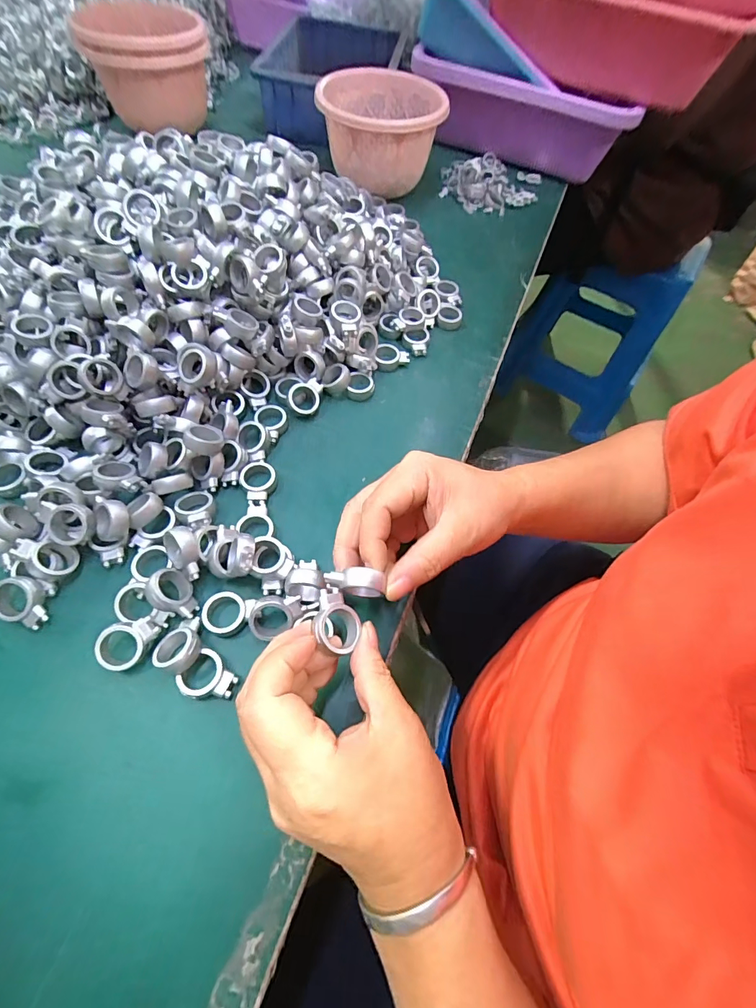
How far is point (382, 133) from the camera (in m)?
0.442
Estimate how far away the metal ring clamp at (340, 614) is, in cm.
22.0
